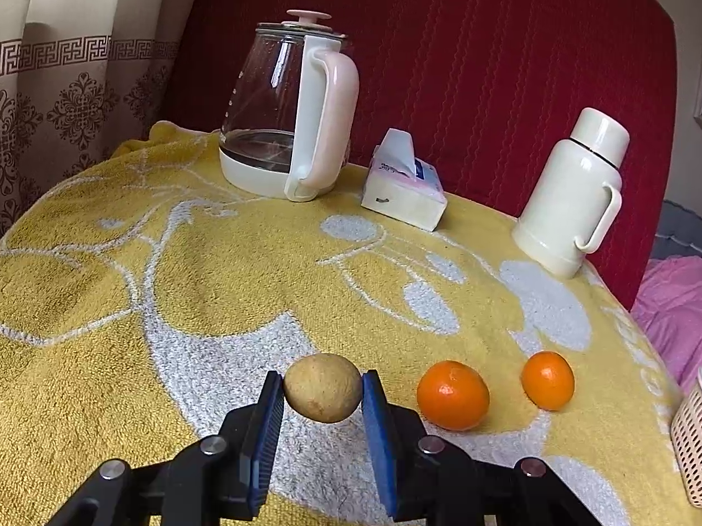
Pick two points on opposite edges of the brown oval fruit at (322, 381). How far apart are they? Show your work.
Actual span ≈ 2.5 cm
Edge pixels: (322, 353), (322, 423)
Span in the image = 423 − 353 = 70 px
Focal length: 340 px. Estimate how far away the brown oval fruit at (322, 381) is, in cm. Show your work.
Depth = focal length × actual span ÷ span in the image = 340 × 2.5 ÷ 70 = 12.1 cm
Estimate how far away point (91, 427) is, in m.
0.121
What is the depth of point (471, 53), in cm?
70.0
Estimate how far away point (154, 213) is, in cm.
25.4
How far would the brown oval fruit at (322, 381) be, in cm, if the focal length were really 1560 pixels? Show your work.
Depth = focal length × actual span ÷ span in the image = 1560 × 2.5 ÷ 70 = 55.7 cm
